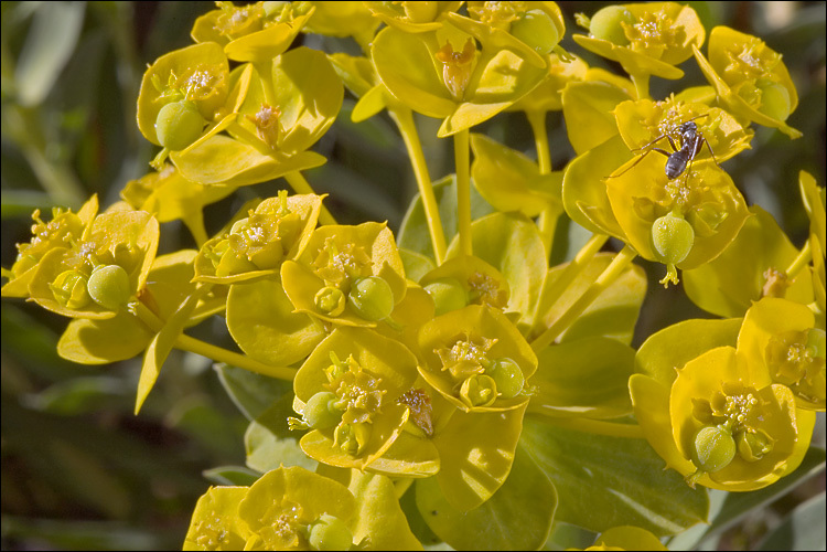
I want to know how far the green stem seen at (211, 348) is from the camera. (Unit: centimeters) I'd estimate 13.3 centimeters.
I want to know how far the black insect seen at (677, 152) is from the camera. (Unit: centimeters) I'd estimate 12.7 centimeters.
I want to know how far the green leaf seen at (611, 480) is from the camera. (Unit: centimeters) I'd estimate 14.0 centimeters.
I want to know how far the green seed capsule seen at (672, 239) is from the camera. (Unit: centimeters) I'd estimate 12.3 centimeters.
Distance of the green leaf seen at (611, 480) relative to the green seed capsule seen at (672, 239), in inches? That's roughly 1.1 inches.
